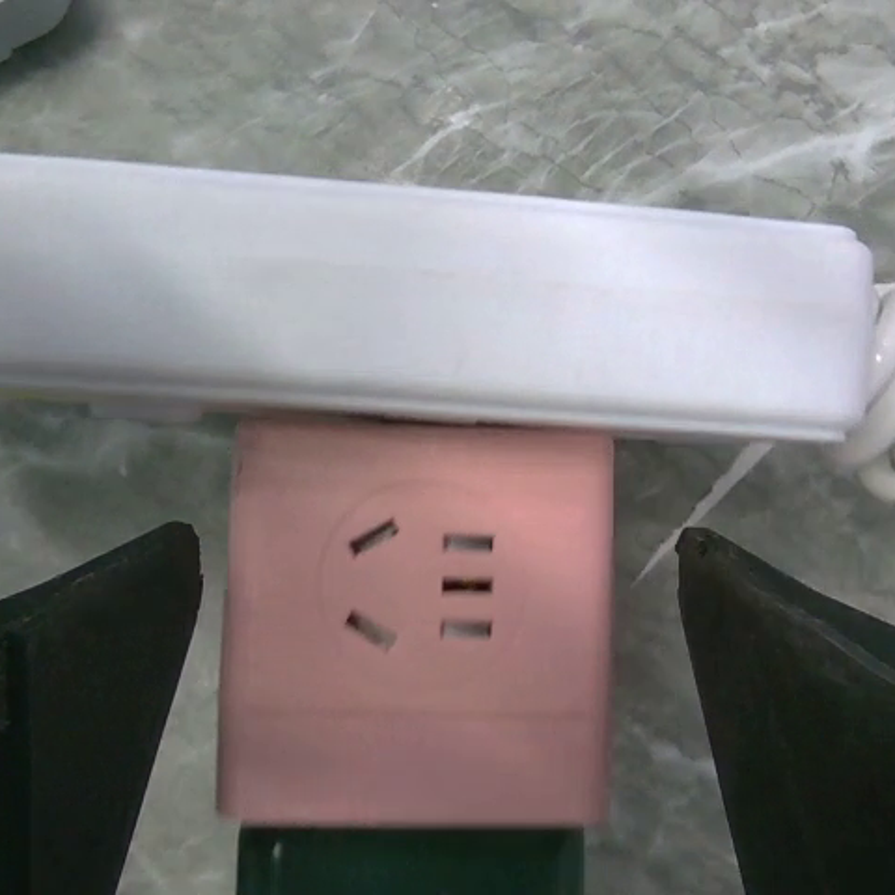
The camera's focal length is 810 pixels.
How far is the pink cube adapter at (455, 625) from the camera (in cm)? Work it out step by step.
Physical size ≈ 5.3 cm
Edge pixels: (226, 622), (609, 628)
Size in the image = √((609 - 226)² + (628 - 622)²) = 383 px
Depth = focal length × physical size / size in the image = 810 × 5.3 / 383 = 11.2 cm
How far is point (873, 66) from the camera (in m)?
0.192
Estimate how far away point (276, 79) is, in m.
0.207
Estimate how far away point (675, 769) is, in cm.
18.0
